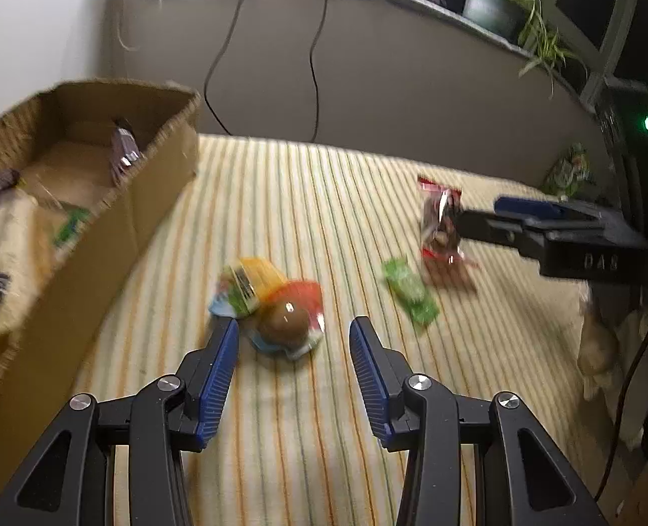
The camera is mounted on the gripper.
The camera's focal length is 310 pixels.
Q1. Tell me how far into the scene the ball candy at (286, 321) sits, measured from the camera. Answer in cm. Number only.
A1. 14.6

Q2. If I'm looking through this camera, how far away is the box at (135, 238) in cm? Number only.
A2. 13.9

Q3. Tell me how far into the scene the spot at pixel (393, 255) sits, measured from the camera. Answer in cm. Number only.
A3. 21.4

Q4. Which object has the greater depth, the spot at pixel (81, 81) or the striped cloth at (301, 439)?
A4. spot at pixel (81, 81)

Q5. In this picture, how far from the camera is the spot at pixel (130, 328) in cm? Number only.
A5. 13.1

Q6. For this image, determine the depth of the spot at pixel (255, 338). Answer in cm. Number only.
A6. 14.5

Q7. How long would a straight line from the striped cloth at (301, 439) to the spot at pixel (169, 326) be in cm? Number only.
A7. 8.4

